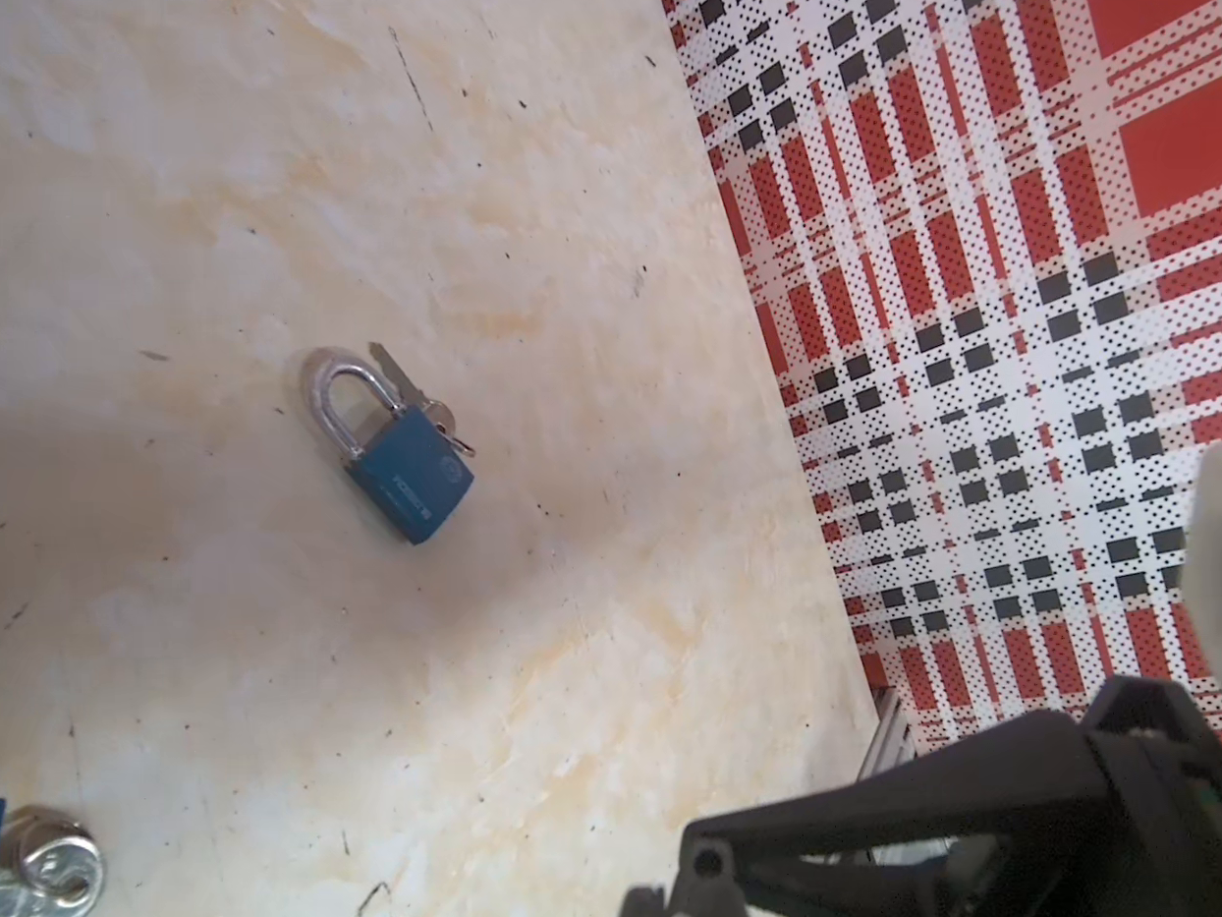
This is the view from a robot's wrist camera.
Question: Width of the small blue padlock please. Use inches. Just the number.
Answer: 1.3

